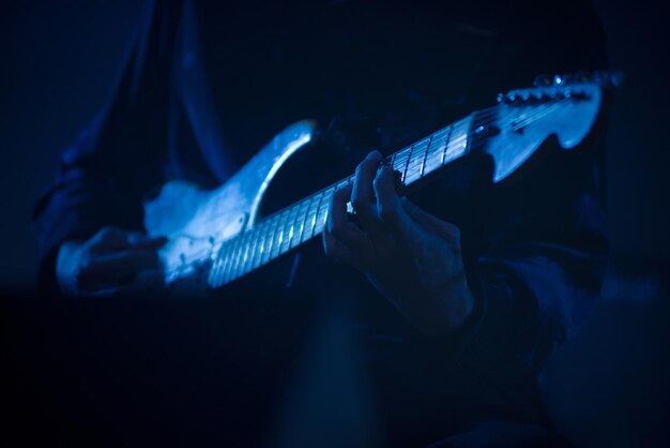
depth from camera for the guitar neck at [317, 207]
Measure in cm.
123.6 cm
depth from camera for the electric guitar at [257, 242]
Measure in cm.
131.2 cm
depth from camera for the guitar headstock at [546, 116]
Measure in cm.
106.0 cm
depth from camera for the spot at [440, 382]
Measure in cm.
118.2 cm
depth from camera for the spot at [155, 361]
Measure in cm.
112.6 cm
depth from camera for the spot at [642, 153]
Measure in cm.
156.6 cm
